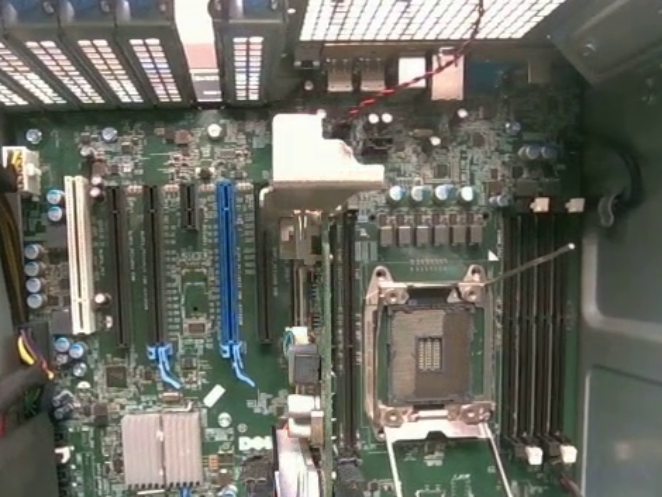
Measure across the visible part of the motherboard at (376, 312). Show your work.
True span ≈ 30.6 cm
Edges: (48, 321), (575, 308)
Span in the image = √((575 − 48)² + (321 − 308)²) = 527 px
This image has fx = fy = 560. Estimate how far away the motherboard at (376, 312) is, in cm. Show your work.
Distance = focal length × true span / span in the image = 560 × 30.6 / 527 = 32.5 cm
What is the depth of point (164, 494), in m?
0.33
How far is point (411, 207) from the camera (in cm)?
31.7
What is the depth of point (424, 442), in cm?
33.1
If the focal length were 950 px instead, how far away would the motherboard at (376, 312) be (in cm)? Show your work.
Distance = focal length × true span / span in the image = 950 × 30.6 / 527 = 55.2 cm
